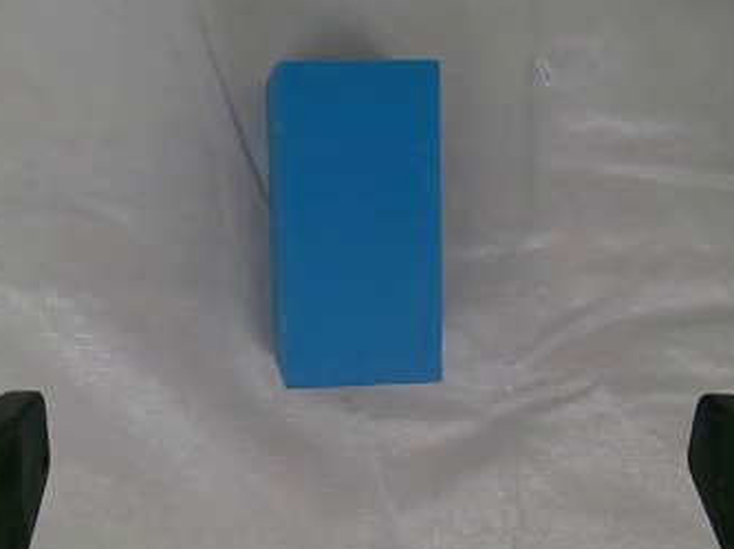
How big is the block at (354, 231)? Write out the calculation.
Physical size ≈ 7.8 cm
Edges: (353, 62), (356, 384)
Size in pixels = √((356 − 353)² + (384 − 62)²) = 322 px
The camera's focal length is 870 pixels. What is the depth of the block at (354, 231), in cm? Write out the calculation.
Depth = focal length × physical size / size in pixels = 870 × 7.8 / 322 = 21.1 cm
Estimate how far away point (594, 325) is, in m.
0.26
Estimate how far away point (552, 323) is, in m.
0.26
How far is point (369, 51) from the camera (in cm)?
24.1
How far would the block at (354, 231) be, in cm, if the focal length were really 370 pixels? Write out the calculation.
Depth = focal length × physical size / size in pixels = 370 × 7.8 / 322 = 9.0 cm
